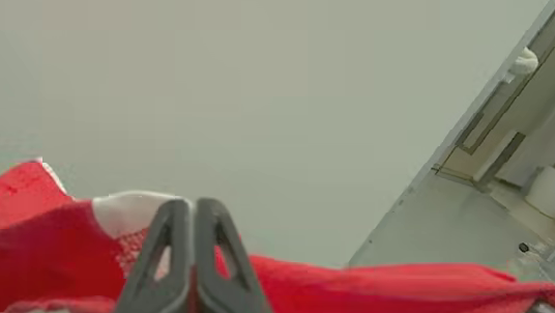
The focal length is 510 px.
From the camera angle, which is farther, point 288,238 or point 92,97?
point 288,238

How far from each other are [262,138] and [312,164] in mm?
112

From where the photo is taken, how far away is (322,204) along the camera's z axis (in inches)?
34.50

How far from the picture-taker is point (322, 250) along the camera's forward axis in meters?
0.946

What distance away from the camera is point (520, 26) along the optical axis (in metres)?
0.866

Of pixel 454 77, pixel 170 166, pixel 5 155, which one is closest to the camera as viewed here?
pixel 5 155

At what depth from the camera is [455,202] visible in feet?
11.397

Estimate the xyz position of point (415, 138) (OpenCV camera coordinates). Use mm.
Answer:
(223, -28, 892)

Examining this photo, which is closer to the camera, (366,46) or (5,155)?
(5,155)

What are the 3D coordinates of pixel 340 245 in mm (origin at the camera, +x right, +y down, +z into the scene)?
(114, 165, 965)

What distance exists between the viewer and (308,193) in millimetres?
846

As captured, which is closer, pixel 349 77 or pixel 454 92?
pixel 349 77

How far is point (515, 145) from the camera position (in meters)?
4.045

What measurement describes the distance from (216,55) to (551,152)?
3.845 meters

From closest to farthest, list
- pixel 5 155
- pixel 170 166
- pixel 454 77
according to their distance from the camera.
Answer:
pixel 5 155 < pixel 170 166 < pixel 454 77

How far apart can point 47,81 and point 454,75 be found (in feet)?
2.014

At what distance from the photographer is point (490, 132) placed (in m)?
3.840

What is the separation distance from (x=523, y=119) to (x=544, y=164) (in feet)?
1.174

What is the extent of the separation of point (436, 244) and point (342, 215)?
1831 mm

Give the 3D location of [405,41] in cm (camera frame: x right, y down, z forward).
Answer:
(17.6, -16.1, 77.1)

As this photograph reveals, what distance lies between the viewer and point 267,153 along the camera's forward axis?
2.497 feet

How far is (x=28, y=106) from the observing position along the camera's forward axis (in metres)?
0.545

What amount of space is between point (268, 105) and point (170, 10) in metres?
0.200
